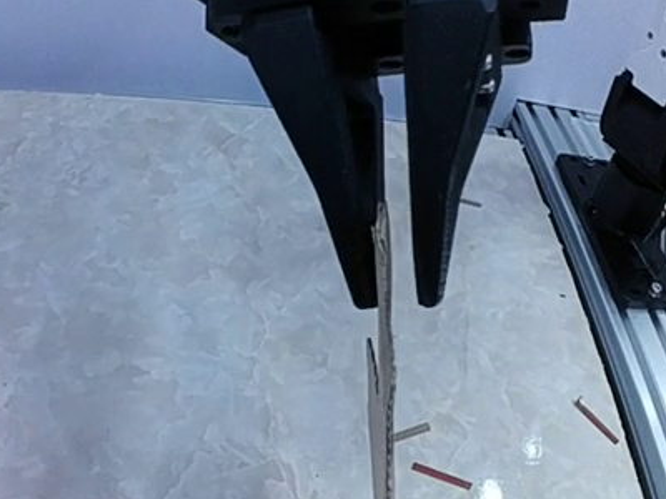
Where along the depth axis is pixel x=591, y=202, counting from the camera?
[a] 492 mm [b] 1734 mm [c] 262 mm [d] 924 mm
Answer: a
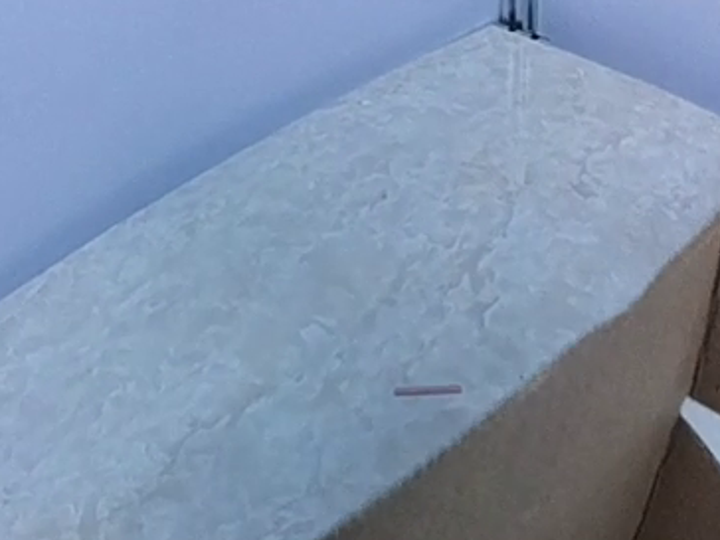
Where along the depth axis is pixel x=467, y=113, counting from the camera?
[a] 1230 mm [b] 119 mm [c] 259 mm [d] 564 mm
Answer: d
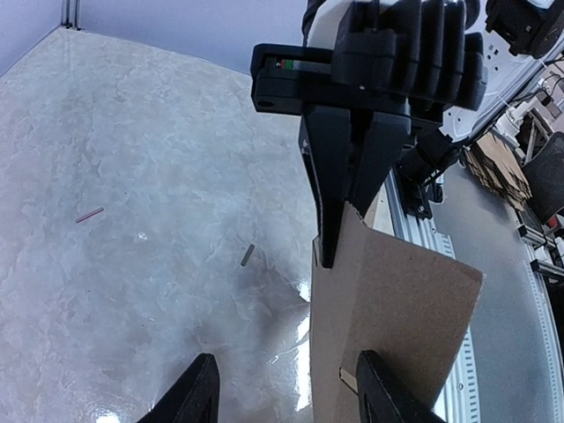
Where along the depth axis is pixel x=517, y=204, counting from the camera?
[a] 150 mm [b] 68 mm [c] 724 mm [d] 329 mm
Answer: c
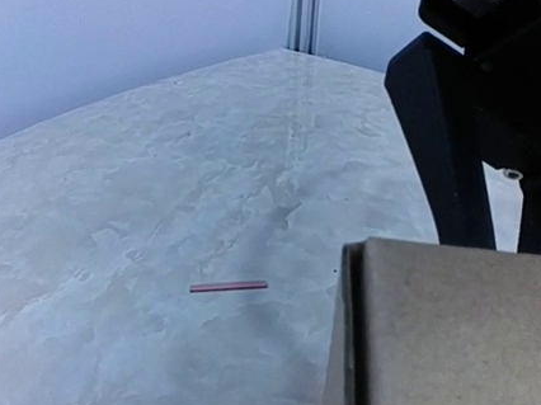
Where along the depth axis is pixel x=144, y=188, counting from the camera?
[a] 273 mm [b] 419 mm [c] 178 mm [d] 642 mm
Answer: a
